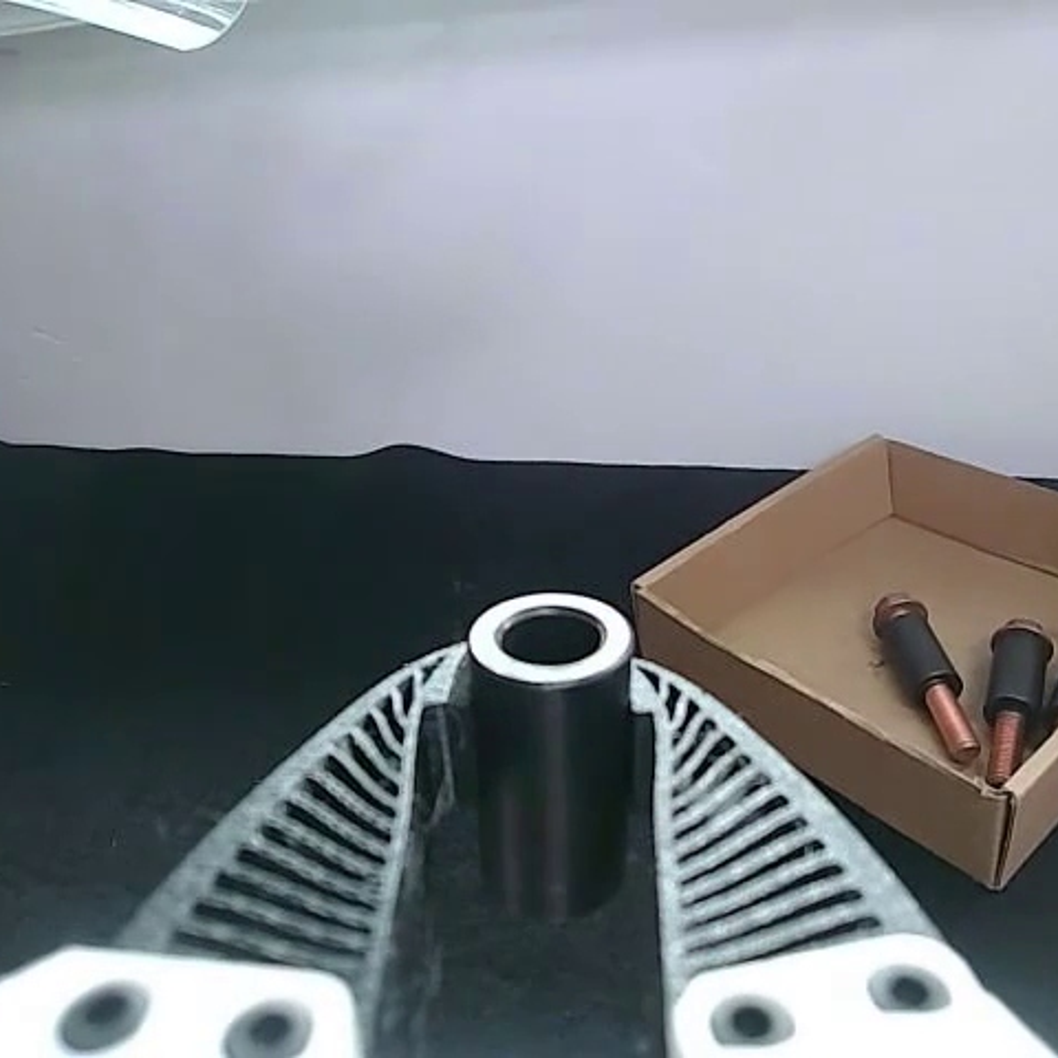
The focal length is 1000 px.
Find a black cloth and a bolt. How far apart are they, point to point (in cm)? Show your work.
Black cloth: at (122, 629), depth ~ 49.6 cm
Bolt: at (915, 651), depth ~ 36.1 cm
Difference across the image ~ 34.6 cm
Depth difference = 49.6 - 36.1 = 13.5 cm
Total distance = sqrt(difference across the image**2 + depth difference**2) = sqrt(34.6**2 + 13.5**2) = 37.1 cm
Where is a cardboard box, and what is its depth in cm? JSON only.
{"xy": [763, 607], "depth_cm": 42.3}
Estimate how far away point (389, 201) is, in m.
0.51
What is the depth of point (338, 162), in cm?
50.9
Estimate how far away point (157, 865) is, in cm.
35.9
